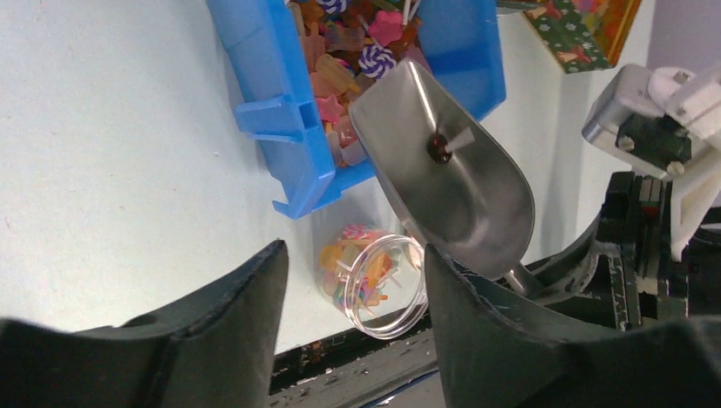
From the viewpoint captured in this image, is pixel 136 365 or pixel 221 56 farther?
pixel 221 56

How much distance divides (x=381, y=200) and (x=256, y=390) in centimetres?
26.0

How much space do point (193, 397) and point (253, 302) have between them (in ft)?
0.115

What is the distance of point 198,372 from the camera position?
0.066 meters

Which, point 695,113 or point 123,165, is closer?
point 695,113

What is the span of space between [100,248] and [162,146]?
75mm

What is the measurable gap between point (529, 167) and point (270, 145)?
0.353m

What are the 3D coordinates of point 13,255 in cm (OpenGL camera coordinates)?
(-19.9, -2.9, -21.2)

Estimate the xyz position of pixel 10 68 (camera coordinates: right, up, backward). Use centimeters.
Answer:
(-18.7, 7.2, -19.9)

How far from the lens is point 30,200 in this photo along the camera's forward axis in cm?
21.2

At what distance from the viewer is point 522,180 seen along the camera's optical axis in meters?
0.240

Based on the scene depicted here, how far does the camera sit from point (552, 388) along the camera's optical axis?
0.056 metres

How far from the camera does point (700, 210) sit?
146 mm

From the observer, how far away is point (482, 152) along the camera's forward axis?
238 mm

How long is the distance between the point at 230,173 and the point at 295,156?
0.078 m

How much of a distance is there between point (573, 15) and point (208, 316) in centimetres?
45.7

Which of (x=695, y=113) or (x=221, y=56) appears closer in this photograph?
(x=695, y=113)

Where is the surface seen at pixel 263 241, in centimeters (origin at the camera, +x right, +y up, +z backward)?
(-7.6, -3.0, -29.5)

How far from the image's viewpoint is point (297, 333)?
32.7cm

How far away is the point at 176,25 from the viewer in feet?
0.778

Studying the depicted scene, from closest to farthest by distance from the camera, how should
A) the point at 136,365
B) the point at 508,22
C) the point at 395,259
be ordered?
the point at 136,365 → the point at 395,259 → the point at 508,22

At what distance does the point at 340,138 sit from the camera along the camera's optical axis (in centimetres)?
26.4

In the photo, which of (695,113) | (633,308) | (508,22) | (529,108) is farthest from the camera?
(529,108)
